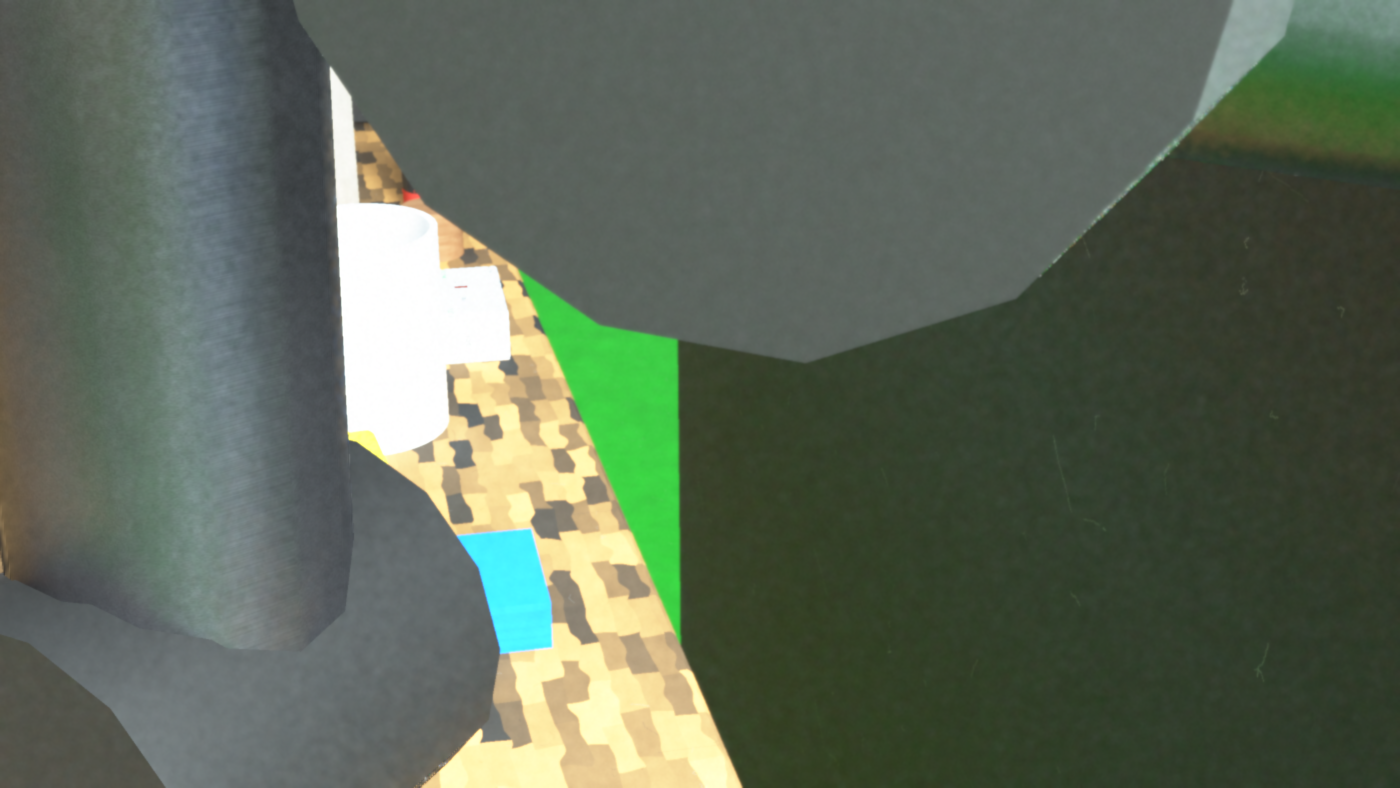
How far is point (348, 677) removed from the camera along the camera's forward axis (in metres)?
0.462

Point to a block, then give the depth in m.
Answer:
(513,588), 0.763 m

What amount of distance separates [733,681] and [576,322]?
5.975ft

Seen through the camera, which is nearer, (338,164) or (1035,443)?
(1035,443)

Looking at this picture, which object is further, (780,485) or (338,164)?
(780,485)

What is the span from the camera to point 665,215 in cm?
19.6

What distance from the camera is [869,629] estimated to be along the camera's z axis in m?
1.301

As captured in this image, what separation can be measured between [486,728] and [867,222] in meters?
0.550

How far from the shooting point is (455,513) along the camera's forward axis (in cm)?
86.9

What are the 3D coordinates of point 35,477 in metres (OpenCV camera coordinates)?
(-0.147, 0.018, 0.424)

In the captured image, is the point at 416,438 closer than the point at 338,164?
Yes

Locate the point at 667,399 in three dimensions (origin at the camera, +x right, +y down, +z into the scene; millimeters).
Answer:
(-54, 9, 3182)

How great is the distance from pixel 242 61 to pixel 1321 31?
25.4 cm

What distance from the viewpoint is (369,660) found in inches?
18.47

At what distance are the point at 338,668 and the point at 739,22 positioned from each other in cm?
30.7

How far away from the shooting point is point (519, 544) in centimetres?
79.7

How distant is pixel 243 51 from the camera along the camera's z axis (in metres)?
0.392

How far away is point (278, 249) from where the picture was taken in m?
0.414
